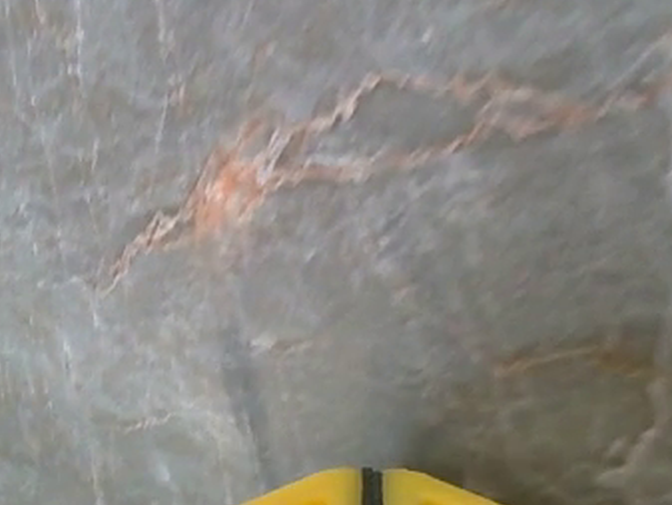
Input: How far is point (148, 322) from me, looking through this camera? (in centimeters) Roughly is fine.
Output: 12 centimeters
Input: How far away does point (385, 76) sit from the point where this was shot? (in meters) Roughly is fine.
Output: 0.09 meters
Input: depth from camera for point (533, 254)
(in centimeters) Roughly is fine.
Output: 8 centimeters
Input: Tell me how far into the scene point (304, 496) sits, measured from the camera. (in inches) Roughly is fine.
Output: 3 inches
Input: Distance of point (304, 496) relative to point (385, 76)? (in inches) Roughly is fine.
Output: 2 inches
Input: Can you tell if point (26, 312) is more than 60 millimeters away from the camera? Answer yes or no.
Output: yes
